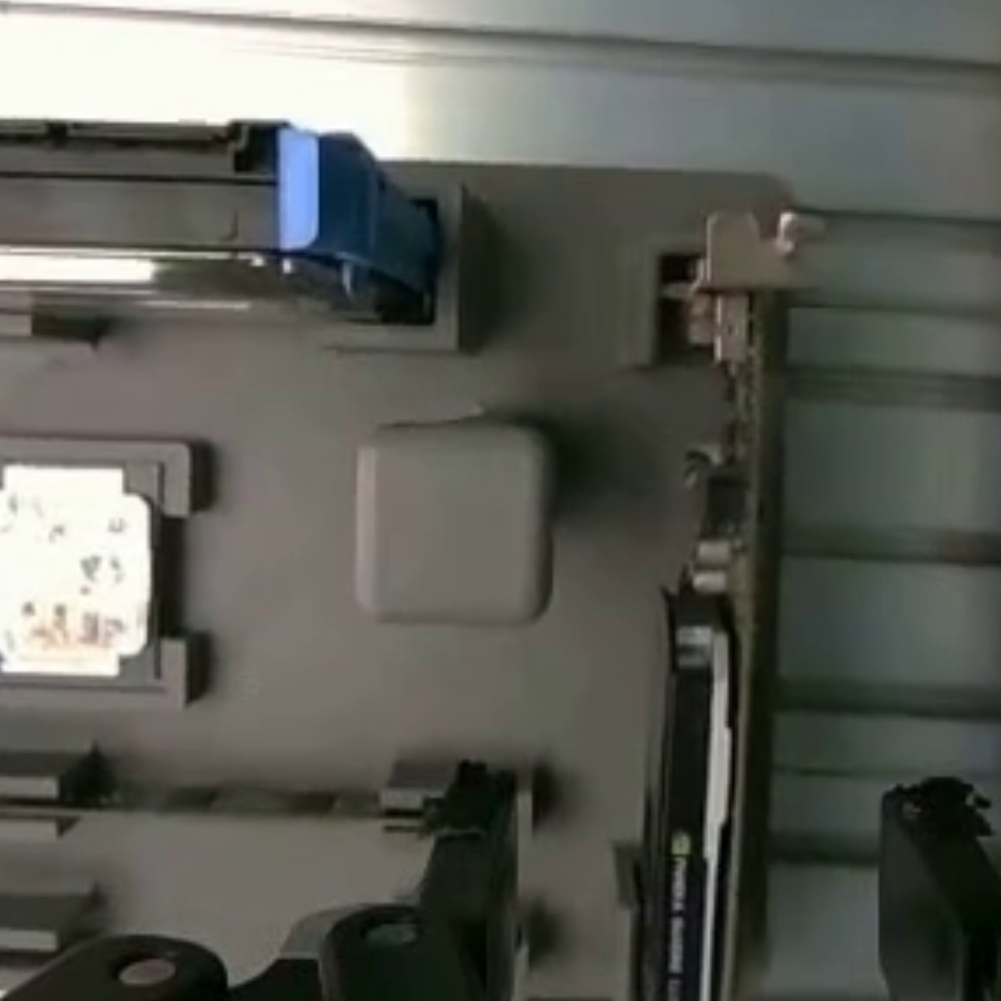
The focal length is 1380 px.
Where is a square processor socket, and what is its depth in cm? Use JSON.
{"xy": [71, 523], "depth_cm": 32.4}
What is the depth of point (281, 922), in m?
0.341
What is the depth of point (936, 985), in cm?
12.1
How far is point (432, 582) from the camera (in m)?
0.203
